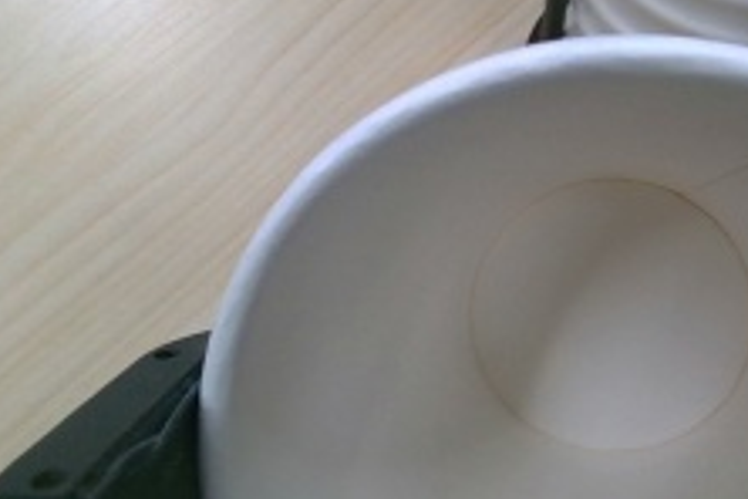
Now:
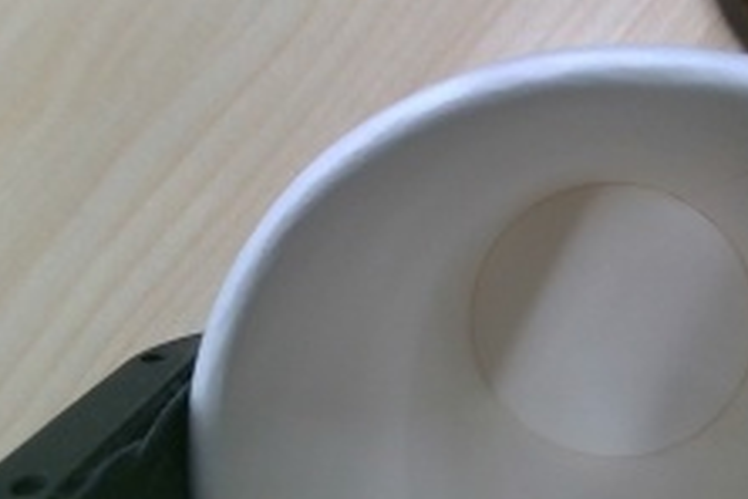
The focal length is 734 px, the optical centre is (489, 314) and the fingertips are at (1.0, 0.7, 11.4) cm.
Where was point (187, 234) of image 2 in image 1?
[94, 274]
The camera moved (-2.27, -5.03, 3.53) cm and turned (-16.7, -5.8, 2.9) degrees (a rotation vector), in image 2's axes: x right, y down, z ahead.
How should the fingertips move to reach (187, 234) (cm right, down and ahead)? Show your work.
Match in image 1: (94, 274)
Lens distortion: small
Corrected for the turn = (94, 274) rotated by (16.7, 5.8, -2.9) degrees = (160, 76)
Parallax in y = 76 − 234 = -158 px
Pixels from centre = 76 − 314 = -238 px
Depth = (focal length × move down − pixels from centre × move ahead) / parallax = (734 × (-5.03) − (-238) × 3.53) / (-158) = (-3692.02 − (-840.14)) / (-158) = -2851.88 / (-158) = 18.0 cm
Right of the camera = (x − centre x) × depth / focal length = (187 − 489) × 18.0 / 734 = -7.4 cm
Down from the camera = (y − centre y) × depth / focal length = (234 − 314) × 18.0 / 734 = -2.0 cm
Offset = (right, down, depth) − fingertips = (-7.4, -2.0, 18.0) − (1.0, 0.7, 11.4) = (-8.4, -2.7, 6.6) cm
Would closing now pinch that exact spot? no
